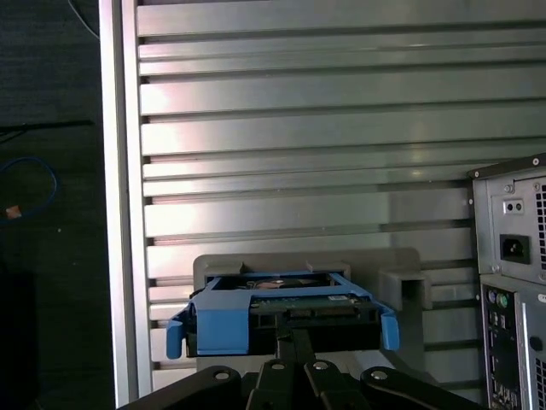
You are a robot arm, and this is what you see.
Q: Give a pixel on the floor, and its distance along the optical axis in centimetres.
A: (x=51, y=273), 112.1 cm
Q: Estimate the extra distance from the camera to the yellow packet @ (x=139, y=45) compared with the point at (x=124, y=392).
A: yellow packet not found
